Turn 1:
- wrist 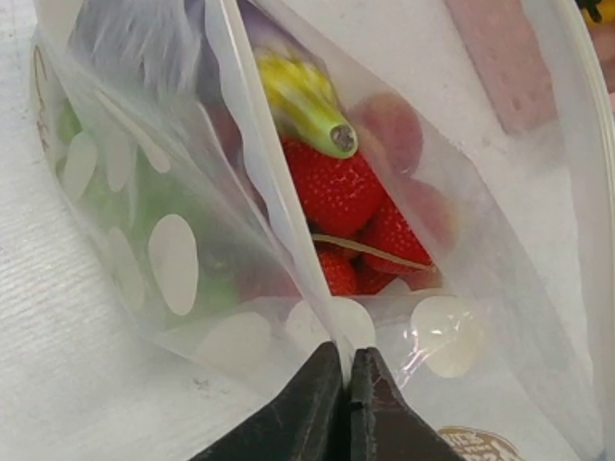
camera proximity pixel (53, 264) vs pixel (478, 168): pixel (53, 264)
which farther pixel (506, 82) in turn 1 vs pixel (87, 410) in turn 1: pixel (506, 82) in turn 1
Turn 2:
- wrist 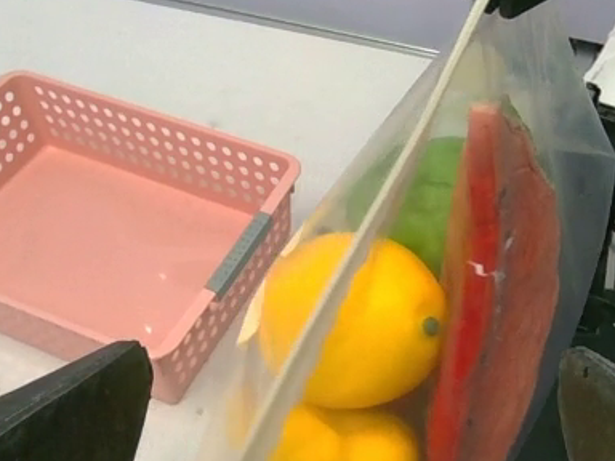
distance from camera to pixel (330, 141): 703mm
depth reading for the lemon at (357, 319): 224mm
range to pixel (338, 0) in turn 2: 861mm
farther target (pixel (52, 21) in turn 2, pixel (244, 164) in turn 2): pixel (52, 21) in turn 2
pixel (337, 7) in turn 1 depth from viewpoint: 382mm
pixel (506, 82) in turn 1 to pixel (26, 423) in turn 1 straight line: 294mm
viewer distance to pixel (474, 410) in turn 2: 223mm
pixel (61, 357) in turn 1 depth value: 314mm
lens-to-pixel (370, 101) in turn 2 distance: 745mm
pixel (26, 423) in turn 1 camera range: 306mm
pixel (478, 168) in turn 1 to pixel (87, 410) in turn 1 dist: 237mm
